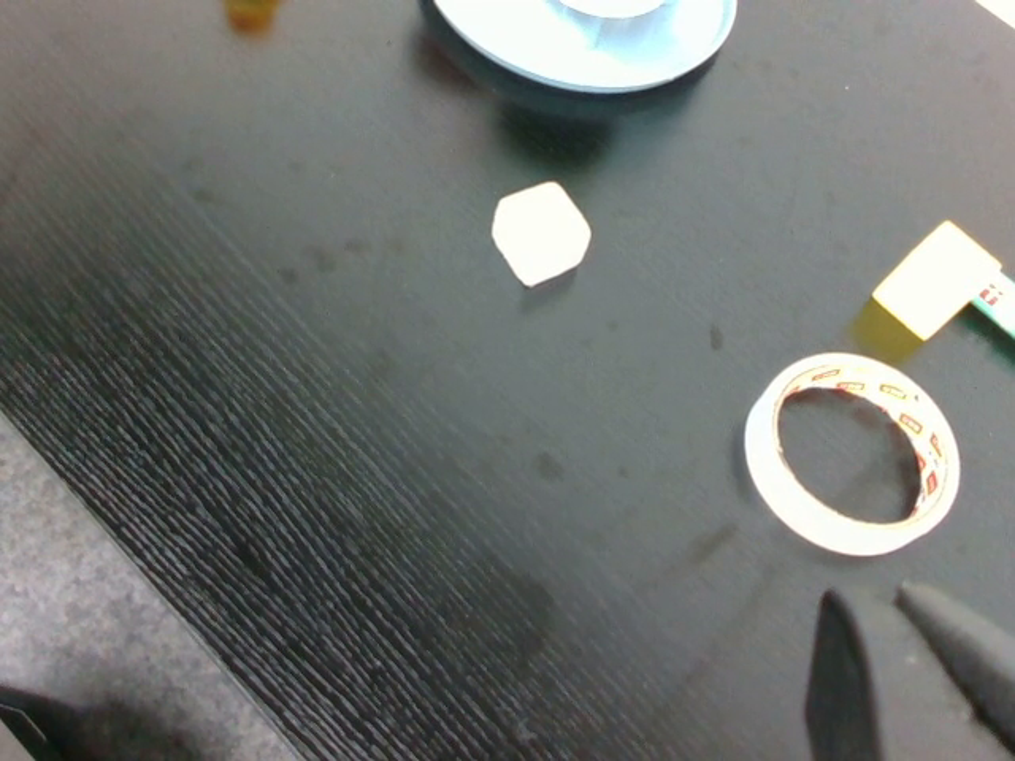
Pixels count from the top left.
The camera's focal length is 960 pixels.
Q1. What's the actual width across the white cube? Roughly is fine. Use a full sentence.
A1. The white cube is approximately 0.04 m in width.

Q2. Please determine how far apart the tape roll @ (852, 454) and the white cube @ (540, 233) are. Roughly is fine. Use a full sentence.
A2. The distance of the tape roll from the white cube is about 0.18 m.

